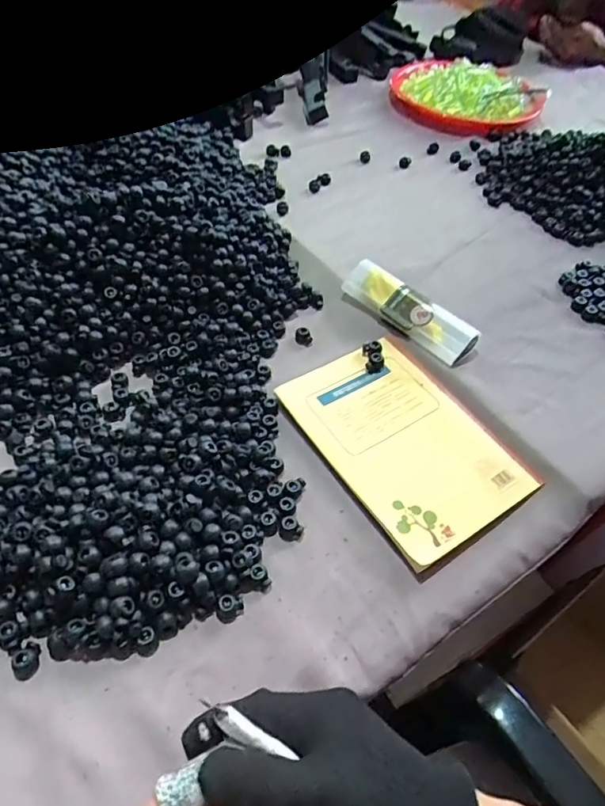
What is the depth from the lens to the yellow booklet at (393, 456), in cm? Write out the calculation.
Edges: (339, 357), (481, 531)
Real size parallel to the image plane ≈ 19.9 cm
Size in pixels = √((481 - 339)² + (531 - 357)²) = 225 px
Focal length ≈ 530 px
Depth = focal length × real size / size in pixels = 530 × 19.9 / 225 = 46.9 cm
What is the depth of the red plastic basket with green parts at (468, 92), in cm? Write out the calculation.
Edges: (390, 77), (538, 117)
Real size parallel to the image plane ≈ 25.7 cm
Size in pixels = √((538 - 390)² + (117 - 77)²) = 153 px
Depth = focal length × real size / size in pixels = 530 × 25.7 / 153 = 89.0 cm
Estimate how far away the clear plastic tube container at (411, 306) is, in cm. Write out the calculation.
Edges: (351, 270), (469, 353)
Real size parallel to the image plane ≈ 14.7 cm
Size in pixels = √((469 - 351)² + (353 - 270)²) = 144 px
Depth = focal length × real size / size in pixels = 530 × 14.7 / 144 = 54.1 cm
